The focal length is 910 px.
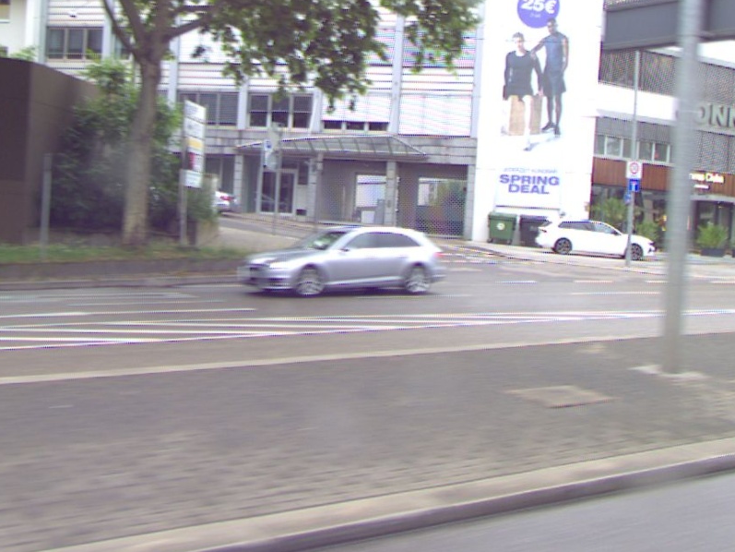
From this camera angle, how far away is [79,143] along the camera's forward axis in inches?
1058

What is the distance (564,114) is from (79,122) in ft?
79.2

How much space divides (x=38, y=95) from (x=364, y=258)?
40.7ft

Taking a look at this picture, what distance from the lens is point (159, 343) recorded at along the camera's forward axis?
990 centimetres

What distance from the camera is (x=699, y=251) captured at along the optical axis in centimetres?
3988

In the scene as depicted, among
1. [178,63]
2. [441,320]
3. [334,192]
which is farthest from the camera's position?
[334,192]

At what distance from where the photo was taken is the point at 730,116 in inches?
1934

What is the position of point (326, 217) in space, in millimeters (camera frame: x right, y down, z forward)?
(-2159, -2838, 45712)

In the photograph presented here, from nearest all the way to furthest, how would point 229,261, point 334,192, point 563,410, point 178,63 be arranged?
point 563,410 < point 229,261 < point 178,63 < point 334,192

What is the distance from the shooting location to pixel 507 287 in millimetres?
21182

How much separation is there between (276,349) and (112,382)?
10.3ft

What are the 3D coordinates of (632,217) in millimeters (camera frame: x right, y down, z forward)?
(11615, -2544, 41901)

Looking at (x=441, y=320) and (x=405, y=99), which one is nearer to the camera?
(x=441, y=320)

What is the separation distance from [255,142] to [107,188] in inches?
766

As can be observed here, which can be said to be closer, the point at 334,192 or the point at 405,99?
the point at 405,99

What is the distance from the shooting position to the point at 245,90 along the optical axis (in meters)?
46.0

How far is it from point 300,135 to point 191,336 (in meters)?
35.7

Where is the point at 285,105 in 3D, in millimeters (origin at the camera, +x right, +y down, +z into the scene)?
(-4239, -8327, 45720)

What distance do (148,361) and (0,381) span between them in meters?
2.31

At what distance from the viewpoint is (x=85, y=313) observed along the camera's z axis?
1290 centimetres

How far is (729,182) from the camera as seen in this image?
49649 mm

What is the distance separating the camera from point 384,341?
10628 mm

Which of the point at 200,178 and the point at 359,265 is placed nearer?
the point at 359,265
